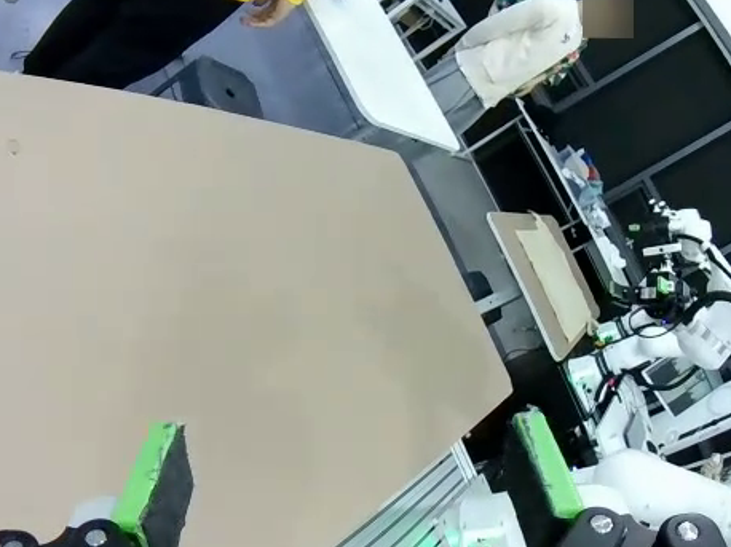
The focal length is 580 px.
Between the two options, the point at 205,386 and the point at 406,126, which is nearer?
the point at 205,386

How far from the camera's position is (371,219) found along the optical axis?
3.371ft

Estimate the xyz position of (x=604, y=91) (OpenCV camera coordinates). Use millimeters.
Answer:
(1888, -1432, 4166)

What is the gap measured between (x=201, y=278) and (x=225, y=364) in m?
0.102

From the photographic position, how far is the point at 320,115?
314.9 centimetres

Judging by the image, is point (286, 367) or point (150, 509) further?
point (286, 367)

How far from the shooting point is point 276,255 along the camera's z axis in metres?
0.761

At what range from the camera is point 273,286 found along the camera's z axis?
2.392 feet

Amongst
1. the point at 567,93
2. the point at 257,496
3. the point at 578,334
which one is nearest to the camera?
the point at 257,496

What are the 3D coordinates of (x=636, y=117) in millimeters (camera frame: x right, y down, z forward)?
(2105, -1210, 4064)

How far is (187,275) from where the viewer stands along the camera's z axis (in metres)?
0.614

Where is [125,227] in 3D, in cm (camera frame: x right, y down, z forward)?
(-25.1, -4.8, 57.0)

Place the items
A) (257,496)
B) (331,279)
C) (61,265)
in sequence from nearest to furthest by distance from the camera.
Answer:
1. (61,265)
2. (257,496)
3. (331,279)

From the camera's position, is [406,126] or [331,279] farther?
[406,126]

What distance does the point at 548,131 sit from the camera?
14.640 feet

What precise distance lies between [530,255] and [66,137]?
1.868 m

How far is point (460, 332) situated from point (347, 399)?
437mm

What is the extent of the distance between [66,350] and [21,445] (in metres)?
0.100

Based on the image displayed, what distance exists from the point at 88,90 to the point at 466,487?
3.342 ft

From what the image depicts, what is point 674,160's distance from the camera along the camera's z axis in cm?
392.8

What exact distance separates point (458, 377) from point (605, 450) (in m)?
1.227

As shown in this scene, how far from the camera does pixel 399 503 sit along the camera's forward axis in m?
0.955

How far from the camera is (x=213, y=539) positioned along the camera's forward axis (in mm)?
482
